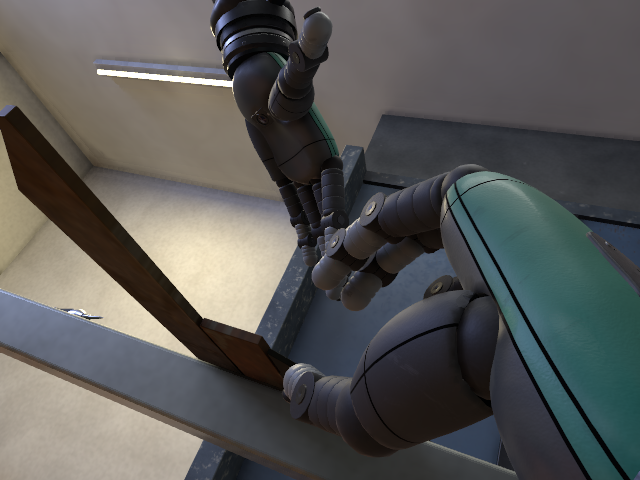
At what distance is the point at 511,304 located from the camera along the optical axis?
0.089 metres

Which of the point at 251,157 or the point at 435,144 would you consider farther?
the point at 251,157

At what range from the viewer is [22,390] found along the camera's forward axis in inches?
103.57

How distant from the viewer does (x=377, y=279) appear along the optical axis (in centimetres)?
20.4

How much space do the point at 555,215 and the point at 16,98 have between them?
12.348ft

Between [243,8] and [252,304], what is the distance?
244.4 centimetres

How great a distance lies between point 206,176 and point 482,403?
327.8 centimetres

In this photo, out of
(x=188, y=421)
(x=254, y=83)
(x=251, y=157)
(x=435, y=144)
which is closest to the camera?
(x=188, y=421)

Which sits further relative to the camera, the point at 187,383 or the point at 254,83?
the point at 254,83

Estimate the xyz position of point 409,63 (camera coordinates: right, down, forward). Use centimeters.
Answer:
(37.6, -74.1, 189.2)

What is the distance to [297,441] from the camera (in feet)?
0.808

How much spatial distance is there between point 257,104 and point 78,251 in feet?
10.873

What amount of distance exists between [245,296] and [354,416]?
2665 mm

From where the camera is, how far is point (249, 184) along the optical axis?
10.172 feet

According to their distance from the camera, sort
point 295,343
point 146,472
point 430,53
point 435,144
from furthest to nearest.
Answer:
point 146,472 → point 435,144 → point 430,53 → point 295,343

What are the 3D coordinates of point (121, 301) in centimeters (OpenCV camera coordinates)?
(-126.7, 39.3, 287.7)

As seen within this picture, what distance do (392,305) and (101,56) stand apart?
88.19 inches

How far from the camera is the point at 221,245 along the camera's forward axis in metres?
2.996

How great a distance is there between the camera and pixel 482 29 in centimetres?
166.7

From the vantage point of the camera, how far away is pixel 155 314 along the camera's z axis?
234mm

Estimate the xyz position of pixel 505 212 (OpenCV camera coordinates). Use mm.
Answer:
(45, -7, 108)

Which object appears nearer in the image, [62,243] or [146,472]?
[146,472]

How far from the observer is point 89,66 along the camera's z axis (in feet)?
8.855
